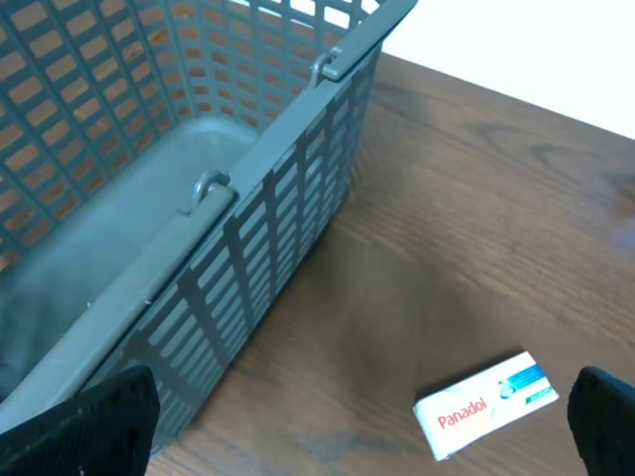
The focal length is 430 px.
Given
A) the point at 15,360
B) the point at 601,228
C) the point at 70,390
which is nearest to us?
the point at 70,390

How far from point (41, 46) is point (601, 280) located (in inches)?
23.52

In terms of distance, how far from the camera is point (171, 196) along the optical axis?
0.499 m

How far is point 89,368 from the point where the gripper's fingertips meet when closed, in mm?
94

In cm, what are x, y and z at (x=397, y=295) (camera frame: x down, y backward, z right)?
(6.3, -46.3, 8.8)

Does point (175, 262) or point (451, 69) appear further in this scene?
point (451, 69)

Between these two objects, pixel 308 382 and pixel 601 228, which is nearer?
pixel 308 382

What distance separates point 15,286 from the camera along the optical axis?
43.6 cm

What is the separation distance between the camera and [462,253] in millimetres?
491

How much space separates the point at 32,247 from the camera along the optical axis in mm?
449

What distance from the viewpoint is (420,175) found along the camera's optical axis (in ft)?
1.820

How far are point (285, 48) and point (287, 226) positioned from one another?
196mm

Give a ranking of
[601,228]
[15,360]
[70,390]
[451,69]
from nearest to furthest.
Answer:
[70,390] < [15,360] < [601,228] < [451,69]

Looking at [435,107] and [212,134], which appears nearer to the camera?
[212,134]

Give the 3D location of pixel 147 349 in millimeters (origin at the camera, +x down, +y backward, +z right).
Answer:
(51, -204, -76)

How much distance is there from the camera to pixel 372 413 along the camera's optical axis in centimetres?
39.9

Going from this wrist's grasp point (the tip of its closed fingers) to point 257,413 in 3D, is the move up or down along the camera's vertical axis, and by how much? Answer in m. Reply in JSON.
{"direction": "down", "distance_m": 0.128}

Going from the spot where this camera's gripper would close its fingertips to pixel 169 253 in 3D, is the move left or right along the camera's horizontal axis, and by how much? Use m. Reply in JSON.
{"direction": "left", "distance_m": 0.063}

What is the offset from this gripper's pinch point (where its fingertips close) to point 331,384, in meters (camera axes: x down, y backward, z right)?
(0.107, -0.319, 0.005)

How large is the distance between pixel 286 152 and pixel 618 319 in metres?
0.440

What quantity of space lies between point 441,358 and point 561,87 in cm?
45.1

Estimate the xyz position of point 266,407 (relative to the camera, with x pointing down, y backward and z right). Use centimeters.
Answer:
(15.7, -40.4, -4.6)

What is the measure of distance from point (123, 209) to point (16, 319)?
0.141 m

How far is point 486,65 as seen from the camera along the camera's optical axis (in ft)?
2.075

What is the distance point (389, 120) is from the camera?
61.1cm

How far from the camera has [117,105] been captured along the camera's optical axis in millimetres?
457

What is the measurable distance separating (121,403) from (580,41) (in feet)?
2.193
